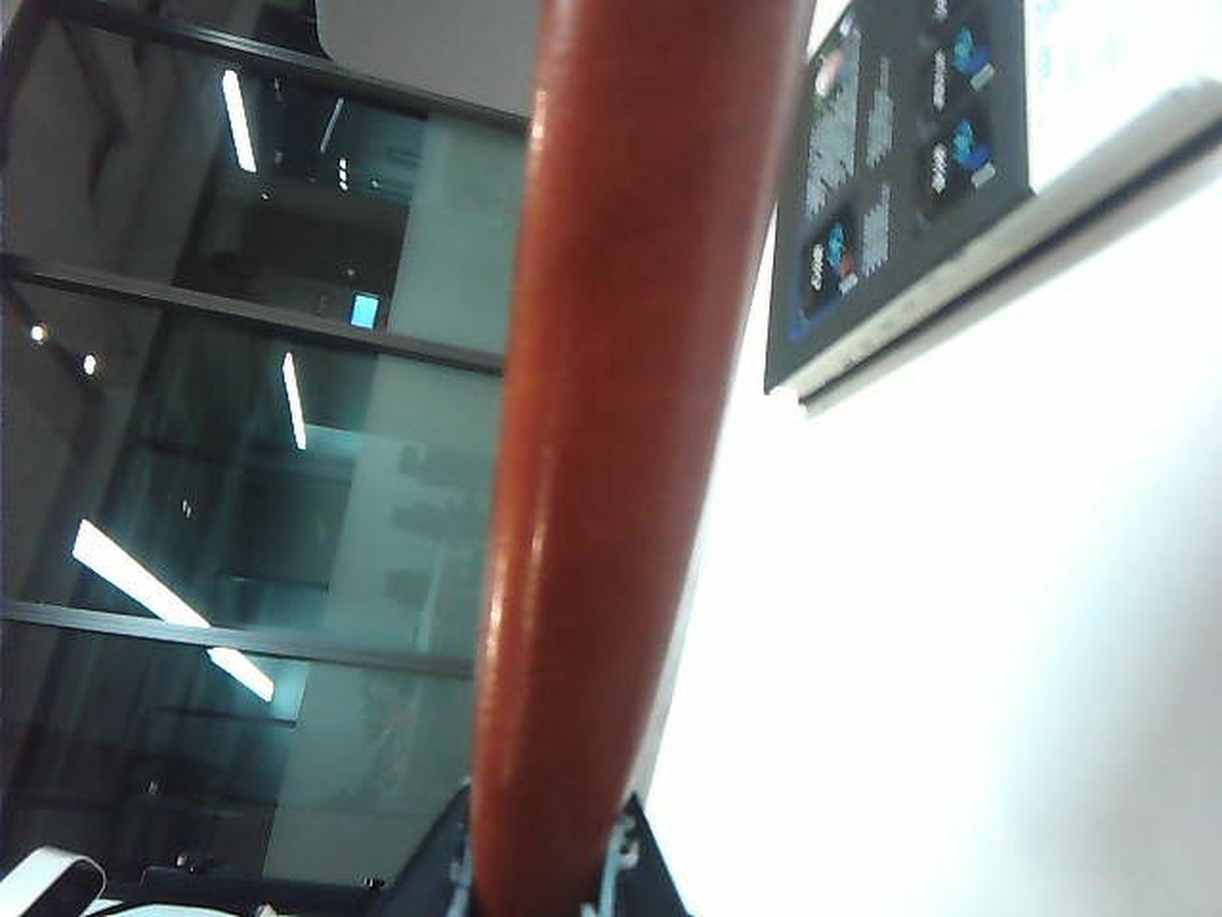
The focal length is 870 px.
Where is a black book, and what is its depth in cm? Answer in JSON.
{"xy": [917, 170], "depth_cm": 31.2}
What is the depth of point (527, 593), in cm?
7.3
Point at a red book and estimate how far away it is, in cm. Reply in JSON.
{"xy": [631, 383], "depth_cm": 6.8}
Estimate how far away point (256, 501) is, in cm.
306.6
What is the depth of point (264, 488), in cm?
308.5
